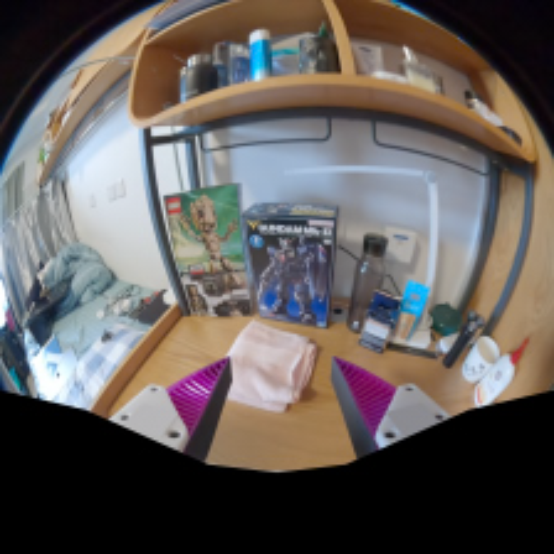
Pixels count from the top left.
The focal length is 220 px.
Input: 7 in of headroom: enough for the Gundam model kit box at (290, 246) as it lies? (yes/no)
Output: No
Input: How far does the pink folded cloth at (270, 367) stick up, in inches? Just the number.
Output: 2.2
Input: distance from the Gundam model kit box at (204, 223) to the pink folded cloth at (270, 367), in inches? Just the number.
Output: 14.3
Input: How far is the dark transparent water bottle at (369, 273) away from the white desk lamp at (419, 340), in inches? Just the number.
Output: 9.4
